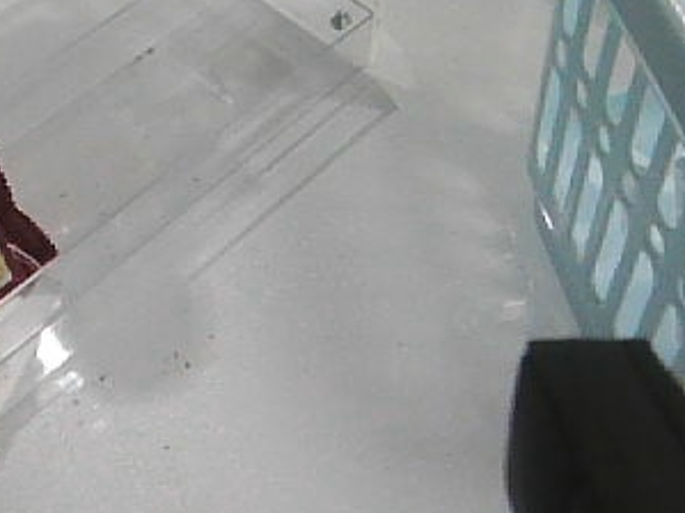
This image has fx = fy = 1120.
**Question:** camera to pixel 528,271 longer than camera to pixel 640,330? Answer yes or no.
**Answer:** Yes

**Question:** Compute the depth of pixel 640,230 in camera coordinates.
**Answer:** Around 14 in

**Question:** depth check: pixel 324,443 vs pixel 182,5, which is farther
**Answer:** Pixel 182,5

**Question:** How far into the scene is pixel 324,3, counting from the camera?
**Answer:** Around 20 in

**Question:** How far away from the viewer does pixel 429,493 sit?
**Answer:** Around 15 in

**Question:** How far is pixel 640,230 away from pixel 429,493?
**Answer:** Around 4 in

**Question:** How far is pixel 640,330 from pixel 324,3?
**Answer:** Around 9 in

